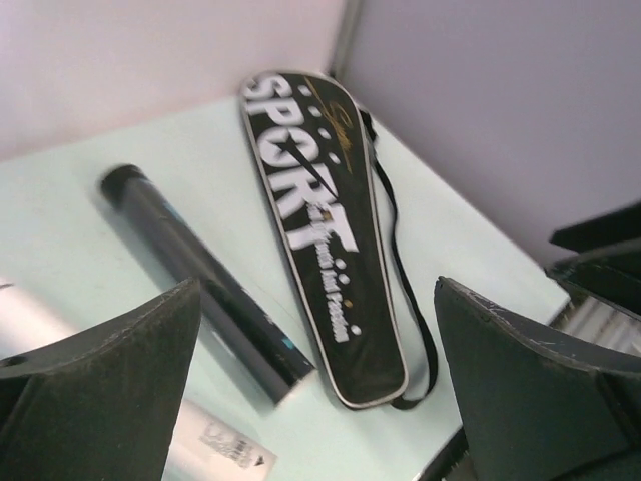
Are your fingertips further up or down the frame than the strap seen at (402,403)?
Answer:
Up
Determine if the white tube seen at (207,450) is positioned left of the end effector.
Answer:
Yes
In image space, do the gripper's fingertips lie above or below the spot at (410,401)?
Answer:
Above
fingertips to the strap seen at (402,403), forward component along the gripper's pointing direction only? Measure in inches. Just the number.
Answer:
2.9
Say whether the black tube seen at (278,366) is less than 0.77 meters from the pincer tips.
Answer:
Yes
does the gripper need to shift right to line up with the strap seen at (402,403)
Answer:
Yes
